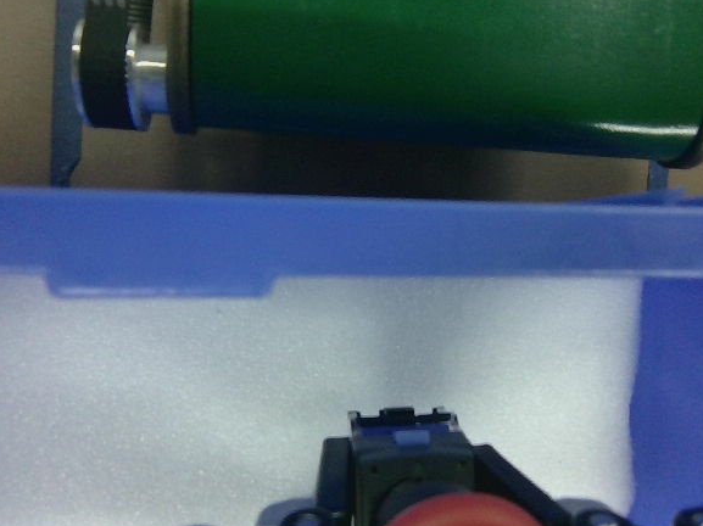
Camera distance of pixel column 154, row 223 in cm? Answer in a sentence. In camera coordinates, pixel column 154, row 223 has a depth of 8.0 cm.
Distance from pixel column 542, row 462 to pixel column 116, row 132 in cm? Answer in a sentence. Pixel column 116, row 132 and pixel column 542, row 462 are 20.5 cm apart.
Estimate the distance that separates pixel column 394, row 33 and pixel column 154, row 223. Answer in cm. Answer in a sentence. The direct distance between pixel column 394, row 33 and pixel column 154, row 223 works out to 9.7 cm.
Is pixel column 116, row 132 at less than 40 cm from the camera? Yes.
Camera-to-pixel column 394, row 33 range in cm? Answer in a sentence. In this image, the depth of pixel column 394, row 33 is roughly 15.0 cm.
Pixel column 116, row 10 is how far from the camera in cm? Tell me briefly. The depth of pixel column 116, row 10 is 14.4 cm.
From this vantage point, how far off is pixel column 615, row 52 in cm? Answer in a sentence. The camera sees pixel column 615, row 52 at a depth of 15.9 cm.
